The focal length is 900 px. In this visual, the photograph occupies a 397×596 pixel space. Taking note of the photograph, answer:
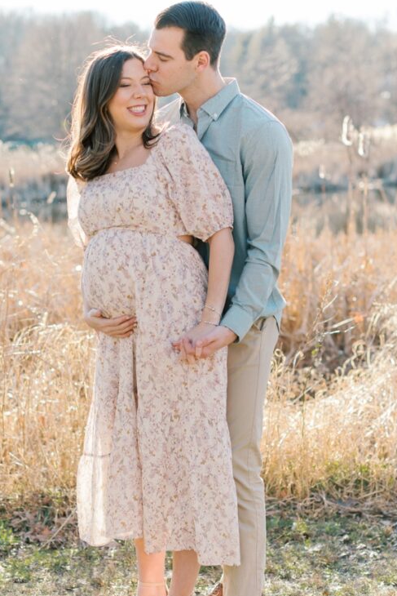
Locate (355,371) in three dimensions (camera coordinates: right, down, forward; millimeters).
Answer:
(916, 432, 5285)

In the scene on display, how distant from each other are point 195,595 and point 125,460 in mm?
932

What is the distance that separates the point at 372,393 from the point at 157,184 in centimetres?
260

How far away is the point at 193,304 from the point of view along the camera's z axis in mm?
2749

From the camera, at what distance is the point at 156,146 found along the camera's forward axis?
2.75 metres

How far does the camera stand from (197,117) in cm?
284

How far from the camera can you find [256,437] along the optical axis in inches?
112

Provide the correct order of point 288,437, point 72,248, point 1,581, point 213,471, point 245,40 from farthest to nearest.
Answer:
point 245,40 > point 72,248 > point 288,437 > point 1,581 > point 213,471

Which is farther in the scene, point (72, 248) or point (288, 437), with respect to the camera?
point (72, 248)

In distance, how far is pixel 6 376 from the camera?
4.75 meters

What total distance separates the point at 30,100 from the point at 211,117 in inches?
749

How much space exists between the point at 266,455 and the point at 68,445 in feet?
3.14

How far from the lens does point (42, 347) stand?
508 cm

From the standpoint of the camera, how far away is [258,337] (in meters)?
2.83

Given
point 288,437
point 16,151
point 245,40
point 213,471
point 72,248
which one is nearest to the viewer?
point 213,471

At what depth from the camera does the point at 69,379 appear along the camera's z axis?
451 cm

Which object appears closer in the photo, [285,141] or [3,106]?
[285,141]

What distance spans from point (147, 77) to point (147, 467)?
3.95 ft

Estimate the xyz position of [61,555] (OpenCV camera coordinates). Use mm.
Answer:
(-580, 1090, 3784)

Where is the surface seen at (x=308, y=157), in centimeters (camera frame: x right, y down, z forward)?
(217, -276, 1783)

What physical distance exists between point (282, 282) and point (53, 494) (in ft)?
9.34

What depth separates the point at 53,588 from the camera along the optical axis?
11.4ft

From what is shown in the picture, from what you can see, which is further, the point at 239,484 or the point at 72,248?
the point at 72,248
